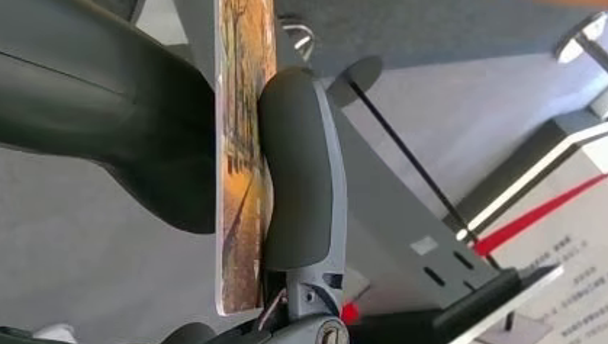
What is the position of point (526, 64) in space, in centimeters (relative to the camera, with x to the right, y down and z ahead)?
(135.6, -65.1, 400.5)

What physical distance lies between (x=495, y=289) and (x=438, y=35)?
1.845 meters

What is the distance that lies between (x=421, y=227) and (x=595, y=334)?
5.303 m

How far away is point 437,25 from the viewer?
2.753m

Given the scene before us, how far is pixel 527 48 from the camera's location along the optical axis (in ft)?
12.459

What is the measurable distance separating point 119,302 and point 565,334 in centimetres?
458.3

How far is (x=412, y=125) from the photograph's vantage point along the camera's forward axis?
139.89 inches

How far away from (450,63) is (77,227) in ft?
6.497

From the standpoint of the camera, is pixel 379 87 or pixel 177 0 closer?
pixel 177 0

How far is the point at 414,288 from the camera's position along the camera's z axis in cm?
114.3

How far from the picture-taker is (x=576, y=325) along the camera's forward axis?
5.856 m

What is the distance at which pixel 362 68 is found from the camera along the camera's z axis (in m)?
2.575

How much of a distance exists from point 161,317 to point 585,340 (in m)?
4.235

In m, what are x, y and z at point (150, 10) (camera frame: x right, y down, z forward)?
(-0.365, -0.378, 1.491)

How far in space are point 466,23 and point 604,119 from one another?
3.655m

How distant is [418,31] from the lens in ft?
8.766

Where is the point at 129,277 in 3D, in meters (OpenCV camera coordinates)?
(-0.791, 0.480, 2.758)

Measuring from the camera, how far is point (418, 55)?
9.412 ft

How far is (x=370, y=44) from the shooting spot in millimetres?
2479
